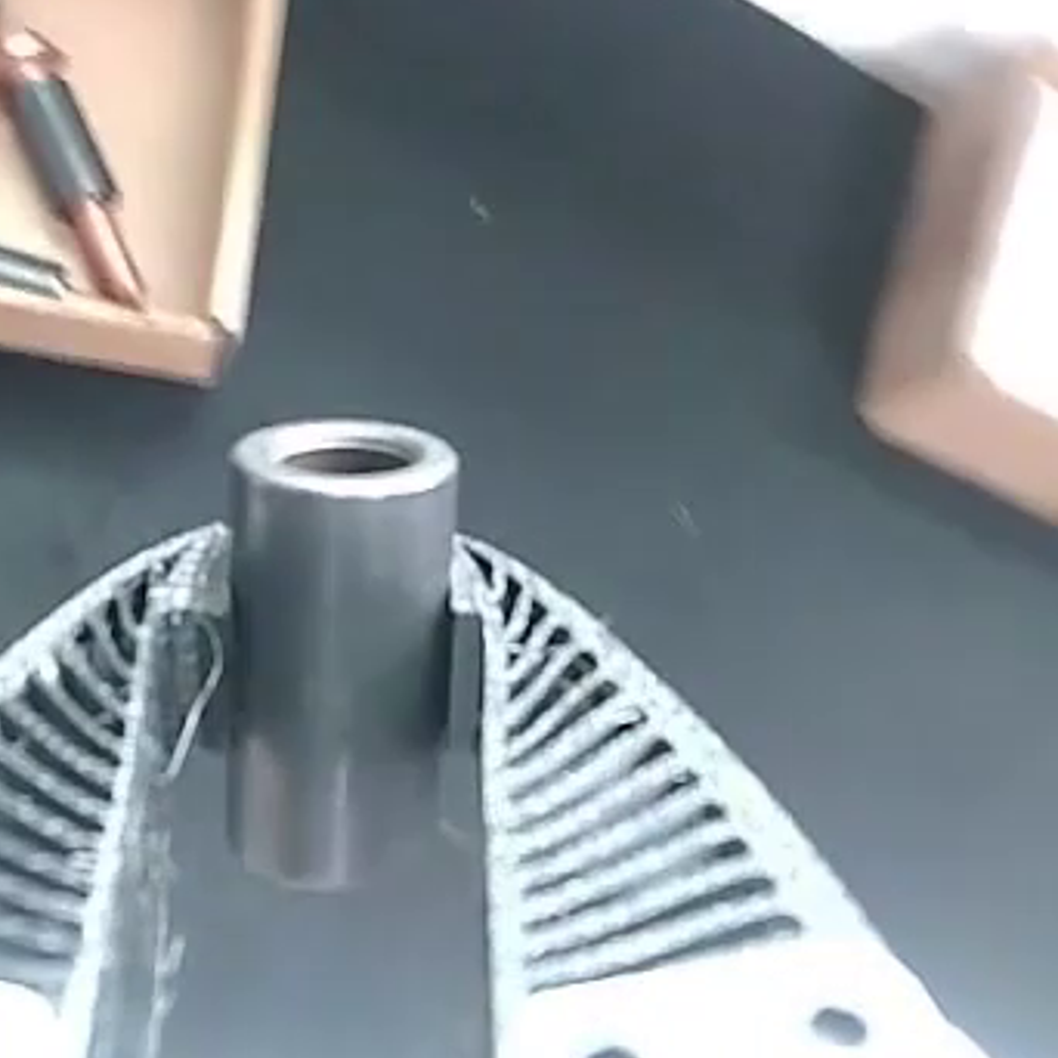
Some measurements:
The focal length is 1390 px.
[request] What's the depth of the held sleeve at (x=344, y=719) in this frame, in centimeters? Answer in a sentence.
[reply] From where the picture was taken, the held sleeve at (x=344, y=719) is about 12.6 cm away.
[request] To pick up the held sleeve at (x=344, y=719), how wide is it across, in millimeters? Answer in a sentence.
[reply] The real-world width of the held sleeve at (x=344, y=719) is close to 20 mm.
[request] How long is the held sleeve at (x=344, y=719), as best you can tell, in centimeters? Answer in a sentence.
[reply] At its longest, the held sleeve at (x=344, y=719) measures roughly 4.4 cm.
